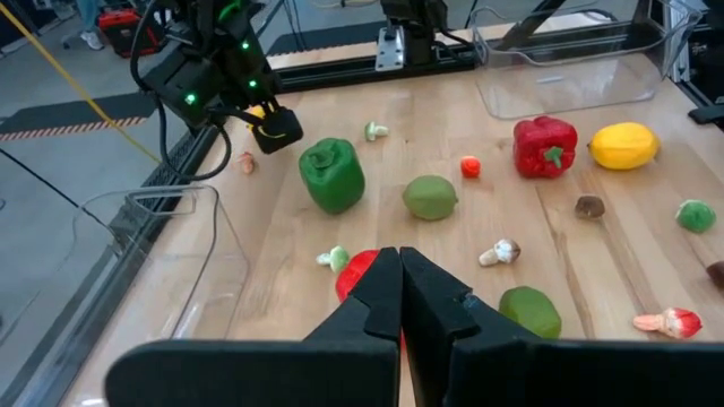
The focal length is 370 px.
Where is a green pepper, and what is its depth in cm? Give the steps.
Location: (330, 169)
Edge pixels: (318, 143), (349, 206)
Span in the image = √((349 − 318)² + (206 − 143)²) = 70 px
True span ≈ 8.4 cm
Distance = focal length × true span ÷ span in the image = 370 × 8.4 ÷ 70 = 44.4 cm
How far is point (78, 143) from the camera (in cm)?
268.5
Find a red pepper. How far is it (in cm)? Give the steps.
Location: (544, 136)
Edge pixels: (545, 117), (545, 176)
Span in the image = 176 − 117 = 59 px
True span ≈ 7.1 cm
Distance = focal length × true span ÷ span in the image = 370 × 7.1 ÷ 59 = 44.5 cm
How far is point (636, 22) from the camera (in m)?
0.611
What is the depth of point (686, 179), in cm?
40.7
